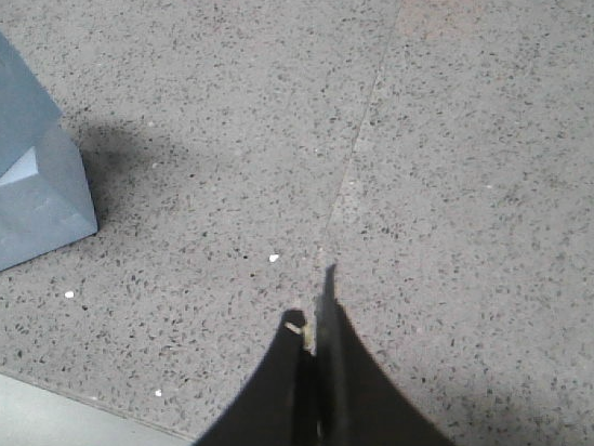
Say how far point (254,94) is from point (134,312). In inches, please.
About 5.5 in
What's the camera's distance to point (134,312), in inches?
About 10.2 in
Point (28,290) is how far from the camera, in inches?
About 10.7 in
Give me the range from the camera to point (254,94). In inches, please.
About 12.3 in
